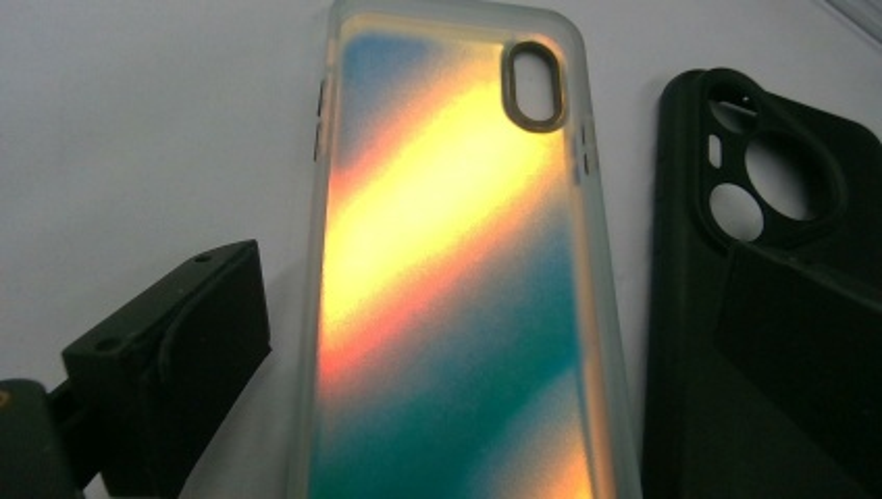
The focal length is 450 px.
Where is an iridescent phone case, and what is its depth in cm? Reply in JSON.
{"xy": [458, 281], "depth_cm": 10.8}
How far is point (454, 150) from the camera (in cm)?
12.6
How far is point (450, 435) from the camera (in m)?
0.09
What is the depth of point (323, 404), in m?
0.10
